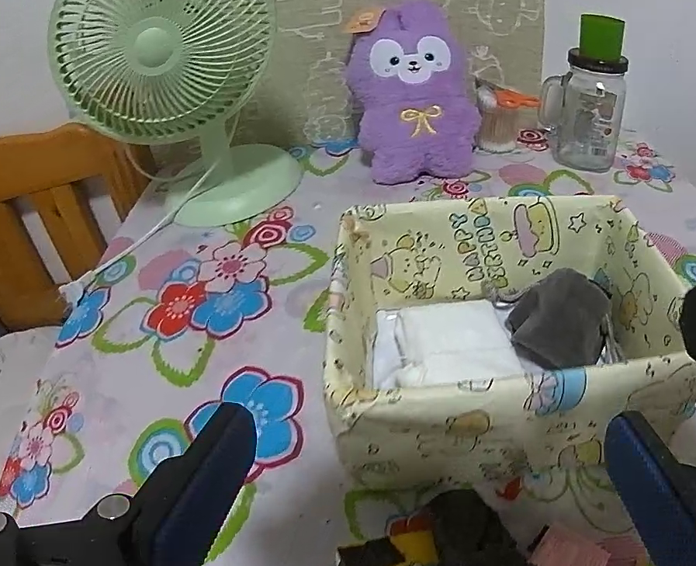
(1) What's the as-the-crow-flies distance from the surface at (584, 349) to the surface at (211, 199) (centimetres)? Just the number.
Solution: 41
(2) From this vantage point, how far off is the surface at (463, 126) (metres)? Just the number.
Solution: 0.50
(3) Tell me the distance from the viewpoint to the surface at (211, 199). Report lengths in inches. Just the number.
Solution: 20
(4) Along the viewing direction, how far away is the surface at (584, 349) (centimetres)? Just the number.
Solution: 27
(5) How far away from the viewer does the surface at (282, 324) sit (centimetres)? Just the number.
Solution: 38
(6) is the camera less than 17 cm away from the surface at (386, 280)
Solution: nope
